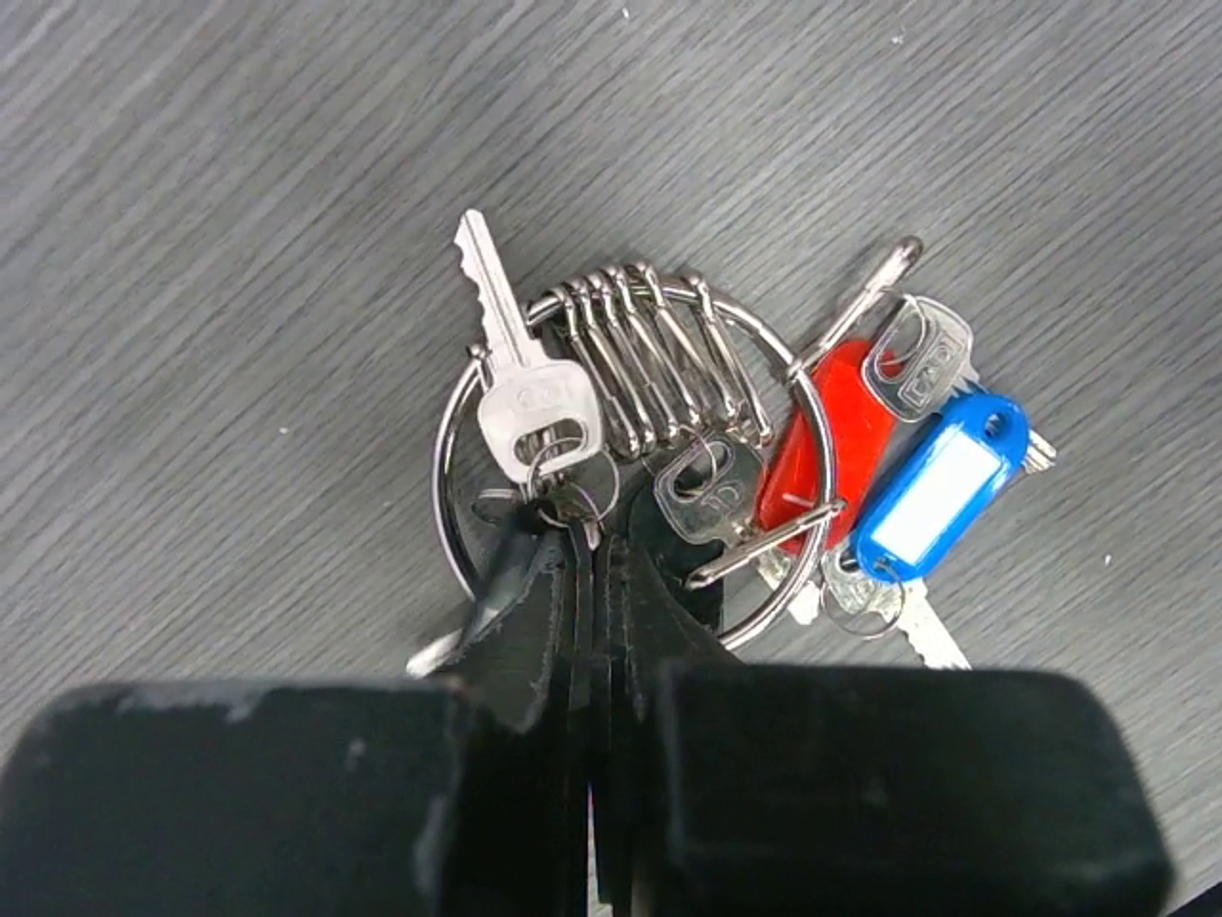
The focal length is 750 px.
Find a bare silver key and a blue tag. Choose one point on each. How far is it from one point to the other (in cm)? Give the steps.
Bare silver key: pixel (501, 325), depth: about 14.5 cm
Blue tag: pixel (936, 491), depth: about 16.3 cm
Offset in the image plane: about 9.8 cm
Depth offset = 16.3 - 14.5 = 1.8 cm
Distance = sqrt(offset in the image plane^2 + depth offset^2) = sqrt(9.8^2 + 1.8^2) = 10.0 cm
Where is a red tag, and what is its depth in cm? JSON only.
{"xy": [858, 425], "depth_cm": 16.0}
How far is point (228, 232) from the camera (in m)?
0.145
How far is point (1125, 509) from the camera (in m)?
0.174
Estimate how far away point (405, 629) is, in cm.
16.8
